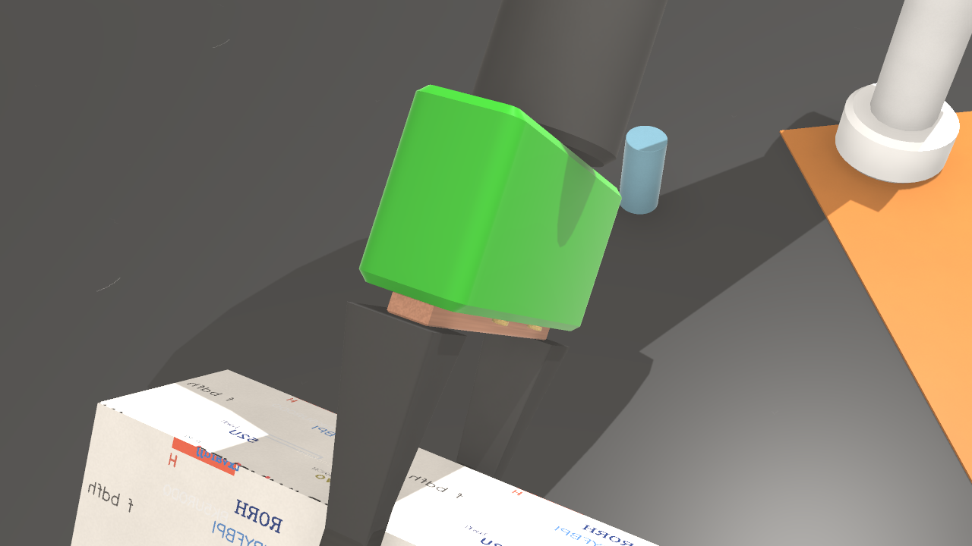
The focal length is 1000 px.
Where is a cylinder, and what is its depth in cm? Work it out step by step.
Location: (642, 169)
Opposite edges: (636, 213), (648, 125)
Size in pixels = √((648 - 636)² + (213 - 125)²) = 89 px
Real size ≈ 5.8 cm
Depth = focal length × real size / size in pixels = 1000 × 5.8 / 89 = 65.2 cm
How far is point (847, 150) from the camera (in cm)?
67.0
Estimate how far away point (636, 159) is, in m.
0.62
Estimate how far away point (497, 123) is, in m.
0.25
